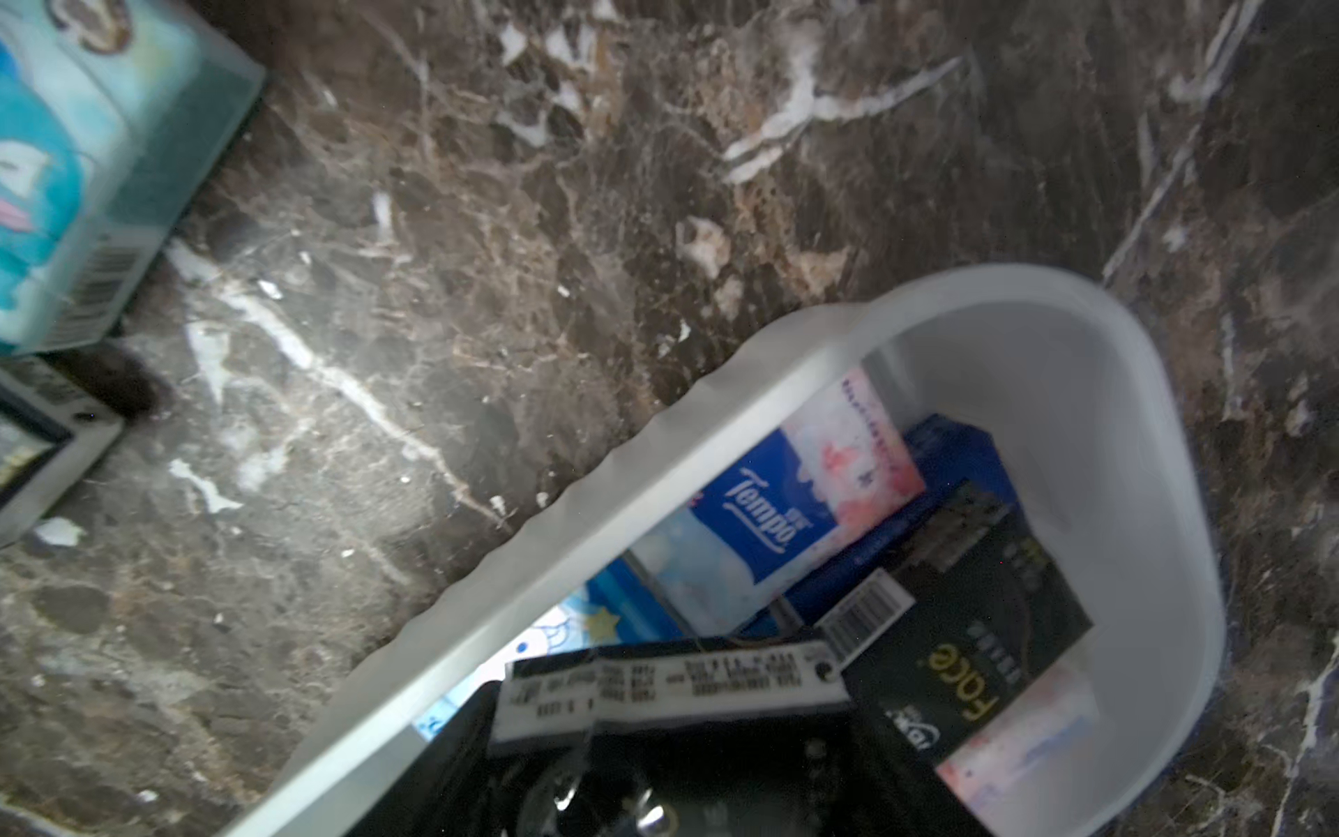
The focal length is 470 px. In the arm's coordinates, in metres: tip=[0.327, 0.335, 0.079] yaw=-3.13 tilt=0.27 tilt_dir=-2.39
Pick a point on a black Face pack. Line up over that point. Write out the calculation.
Black Face pack: at (971, 653)
Where the gripper would land: (665, 698)
Error right in the image ≈ 0.077 m
Error up in the image ≈ -0.005 m (as if seen from straight overhead; perspective puts the point's pixel above the landing spot)
Image right, in the arm's axes = (cos(yaw), sin(yaw)) = (cos(-3.13), sin(-3.13)) = (-1.000, -0.012)
Image up, in the arm's axes = (-sin(yaw), cos(yaw)) = (0.012, -1.000)
Move = error right * image right + error up * image up = 0.077 * (-1.000, -0.012) + (-0.005) * (0.012, -1.000) = (-0.077, 0.004) m
Target = tip + move = (0.327, 0.335) + (-0.077, 0.004) = (0.250, 0.339) m
Length of the move = sqrt((-0.077)^2 + 0.004^2) = 0.077 m
Lined up already (within 0.02 m)? 0.077 >= 0.02, so no
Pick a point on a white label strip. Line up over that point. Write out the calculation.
White label strip: at (667, 689)
Where the gripper would land: (665, 698)
Error right in the image ≈ -0.002 m
Error up in the image ≈ 0.012 m
Image right, in the arm's axes = (cos(yaw), sin(yaw)) = (cos(-3.13), sin(-3.13)) = (-1.000, -0.012)
Image up, in the arm's axes = (-sin(yaw), cos(yaw)) = (0.012, -1.000)
Move = error right * image right + error up * image up = -0.002 * (-1.000, -0.012) + 0.012 * (0.012, -1.000) = (0.002, -0.012) m
Target = tip + move = (0.327, 0.335) + (0.002, -0.012) = (0.329, 0.323) m
Length of the move = sqrt(0.002^2 + (-0.012)^2) = 0.012 m
Lined up already (within 0.02 m)? 0.012 < 0.02, so yes
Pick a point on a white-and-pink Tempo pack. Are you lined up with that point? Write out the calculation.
White-and-pink Tempo pack: at (783, 508)
Where the gripper would land: (665, 698)
Error right in the image ≈ 0.035 m
Error up in the image ≈ 0.025 m
Image right, in the arm's axes = (cos(yaw), sin(yaw)) = (cos(-3.13), sin(-3.13)) = (-1.000, -0.012)
Image up, in the arm's axes = (-sin(yaw), cos(yaw)) = (0.012, -1.000)
Move = error right * image right + error up * image up = 0.035 * (-1.000, -0.012) + 0.025 * (0.012, -1.000) = (-0.035, -0.025) m
Target = tip + move = (0.327, 0.335) + (-0.035, -0.025) = (0.292, 0.310) m
Length of the move = sqrt((-0.035)^2 + (-0.025)^2) = 0.043 m
Lined up (within 0.02 m)? 0.043 >= 0.02, so no
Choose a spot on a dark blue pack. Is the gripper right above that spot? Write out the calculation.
Dark blue pack: at (950, 450)
Where the gripper would land: (665, 698)
Error right in the image ≈ 0.091 m
Error up in the image ≈ 0.033 m
Image right, in the arm's axes = (cos(yaw), sin(yaw)) = (cos(-3.13), sin(-3.13)) = (-1.000, -0.012)
Image up, in the arm's axes = (-sin(yaw), cos(yaw)) = (0.012, -1.000)
Move = error right * image right + error up * image up = 0.091 * (-1.000, -0.012) + 0.033 * (0.012, -1.000) = (-0.091, -0.034) m
Target = tip + move = (0.327, 0.335) + (-0.091, -0.034) = (0.236, 0.301) m
Length of the move = sqrt((-0.091)^2 + (-0.034)^2) = 0.097 m
Lined up (within 0.02 m)? 0.097 >= 0.02, so no
